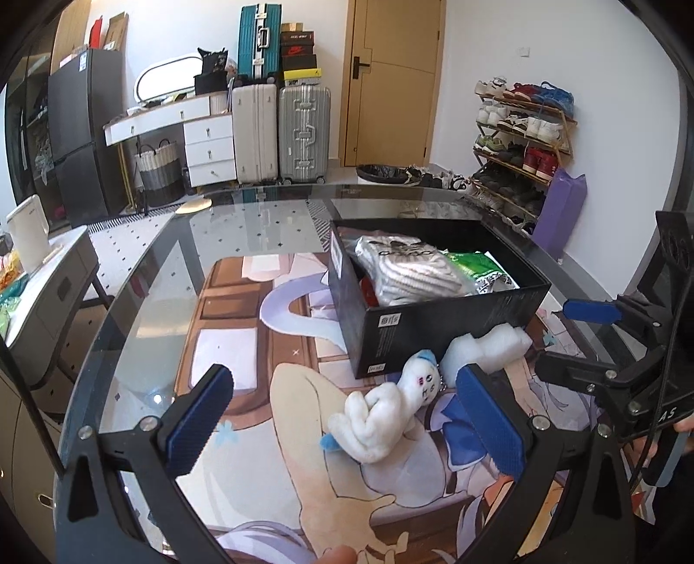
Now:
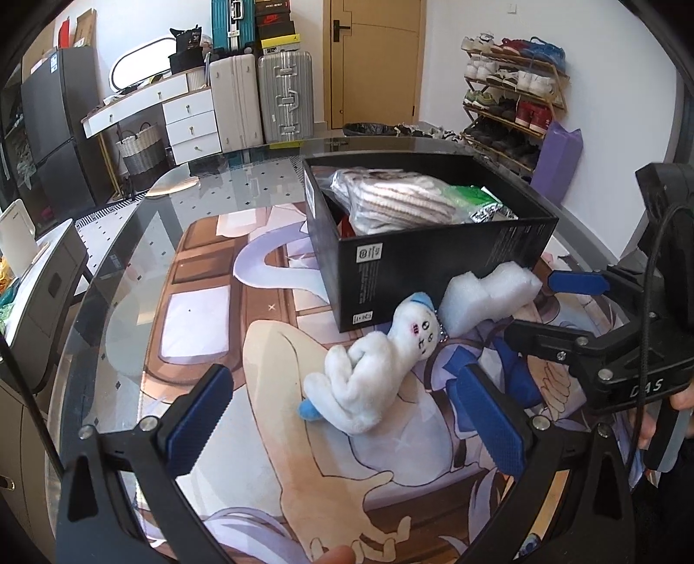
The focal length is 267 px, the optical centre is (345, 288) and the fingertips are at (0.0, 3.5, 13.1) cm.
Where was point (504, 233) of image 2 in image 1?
[501, 301]
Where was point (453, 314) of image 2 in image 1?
[452, 368]
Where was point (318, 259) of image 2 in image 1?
[337, 312]
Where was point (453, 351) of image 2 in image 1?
[450, 399]
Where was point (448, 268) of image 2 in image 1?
[451, 329]
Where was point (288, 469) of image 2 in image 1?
[307, 490]
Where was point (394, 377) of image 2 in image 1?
[401, 419]
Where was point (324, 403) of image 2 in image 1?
[345, 438]
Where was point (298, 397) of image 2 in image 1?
[319, 431]
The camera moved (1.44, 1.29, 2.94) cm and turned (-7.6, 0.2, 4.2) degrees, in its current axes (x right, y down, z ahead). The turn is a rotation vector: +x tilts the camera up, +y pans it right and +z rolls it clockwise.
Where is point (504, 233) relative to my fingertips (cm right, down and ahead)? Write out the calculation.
In image 1: (501, 301)
Lens distortion: too large to triangulate
Estimated depth ~ 14.4 cm
Right of the camera ~ 10.0 cm
Down from the camera ~ -3.5 cm
From the fingertips = (right, down, depth) - fingertips = (10.0, -3.5, 14.4) - (0.0, 3.5, 13.1) = (10.0, -7.0, 1.3) cm
Between the fingers? no
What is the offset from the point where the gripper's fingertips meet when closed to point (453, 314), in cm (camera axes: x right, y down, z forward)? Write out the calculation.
In image 1: (452, 368)
Lens distortion: small
Without the rotation = (452, 368) rotated by (7.6, -0.2, -4.2) degrees = (452, 323)
Disparity in y = 323 - 314 = 9 px, too small to triangulate
Estimated depth ~ 15.6 cm
Right of the camera ~ 6.7 cm
Down from the camera ~ 1.6 cm
From the fingertips = (right, down, depth) - fingertips = (6.7, 1.6, 15.6) - (0.0, 3.5, 13.1) = (6.7, -1.9, 2.5) cm
Between the fingers? no
